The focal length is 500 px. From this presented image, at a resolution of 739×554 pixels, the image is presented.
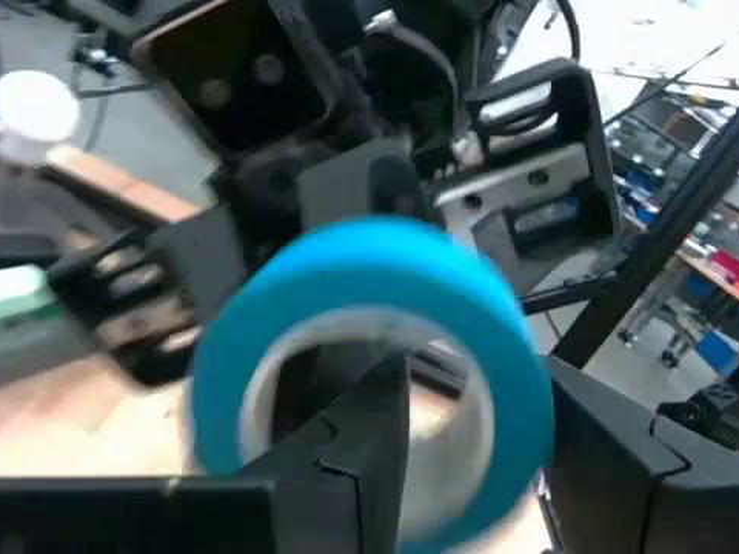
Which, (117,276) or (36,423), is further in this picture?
(36,423)

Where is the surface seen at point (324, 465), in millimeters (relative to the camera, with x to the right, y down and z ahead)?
(-5, 23, 62)

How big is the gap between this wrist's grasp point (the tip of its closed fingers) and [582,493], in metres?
0.04

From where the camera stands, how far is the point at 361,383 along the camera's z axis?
3.52 inches

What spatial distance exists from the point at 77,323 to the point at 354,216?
113 millimetres

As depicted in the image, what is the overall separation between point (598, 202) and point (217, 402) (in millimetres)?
124

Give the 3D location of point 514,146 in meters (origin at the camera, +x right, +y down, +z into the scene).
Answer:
(0.045, -0.040, 0.151)

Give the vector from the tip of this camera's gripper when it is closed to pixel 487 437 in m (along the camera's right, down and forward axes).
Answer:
(-0.002, 0.006, -0.030)

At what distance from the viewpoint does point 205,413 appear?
0.277ft

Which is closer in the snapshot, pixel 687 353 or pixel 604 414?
pixel 604 414

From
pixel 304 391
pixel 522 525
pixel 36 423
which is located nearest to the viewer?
pixel 304 391

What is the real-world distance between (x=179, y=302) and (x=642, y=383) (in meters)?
4.15

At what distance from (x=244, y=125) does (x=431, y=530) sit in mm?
132

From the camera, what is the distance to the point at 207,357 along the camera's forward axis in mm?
81

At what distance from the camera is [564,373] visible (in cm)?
9.1

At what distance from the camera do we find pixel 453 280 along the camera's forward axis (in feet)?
0.24

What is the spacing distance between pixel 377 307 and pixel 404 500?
43mm

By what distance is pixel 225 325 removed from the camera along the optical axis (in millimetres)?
79

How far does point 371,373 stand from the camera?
0.310ft

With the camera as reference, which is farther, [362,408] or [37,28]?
[37,28]

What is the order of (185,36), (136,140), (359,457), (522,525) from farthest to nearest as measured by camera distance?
(136,140), (522,525), (185,36), (359,457)

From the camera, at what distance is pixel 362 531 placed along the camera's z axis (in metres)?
0.06

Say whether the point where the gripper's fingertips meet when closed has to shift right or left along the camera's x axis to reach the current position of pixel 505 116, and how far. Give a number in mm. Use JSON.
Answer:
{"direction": "right", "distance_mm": 20}

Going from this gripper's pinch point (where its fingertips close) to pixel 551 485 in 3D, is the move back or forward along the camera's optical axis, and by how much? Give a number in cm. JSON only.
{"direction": "back", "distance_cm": 1.9}

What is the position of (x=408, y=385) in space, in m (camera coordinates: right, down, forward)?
(0.008, 0.021, 0.097)

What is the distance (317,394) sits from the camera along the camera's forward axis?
0.324 ft

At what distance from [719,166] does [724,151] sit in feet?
0.05
